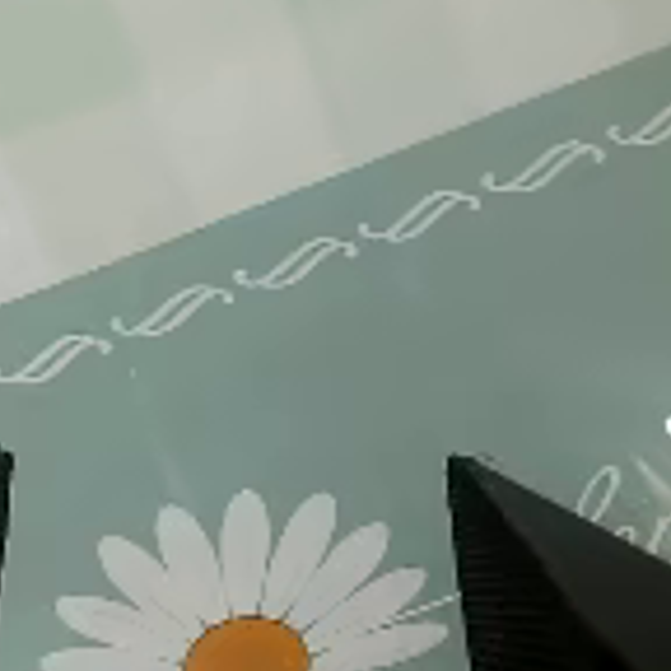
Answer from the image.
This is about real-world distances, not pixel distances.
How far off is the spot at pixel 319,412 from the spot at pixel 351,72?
Around 91 mm.
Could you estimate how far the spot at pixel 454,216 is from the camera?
I'd estimate 293 mm.
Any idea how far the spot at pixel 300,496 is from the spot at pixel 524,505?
211 mm or so.
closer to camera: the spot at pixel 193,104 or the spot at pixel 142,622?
Closer: the spot at pixel 193,104
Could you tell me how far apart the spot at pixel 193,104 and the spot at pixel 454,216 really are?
About 74 mm, straight-line.
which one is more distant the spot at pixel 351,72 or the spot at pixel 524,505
It's the spot at pixel 351,72.
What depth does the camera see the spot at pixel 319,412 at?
Around 305 mm.
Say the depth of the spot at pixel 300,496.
It's about 312 mm away.
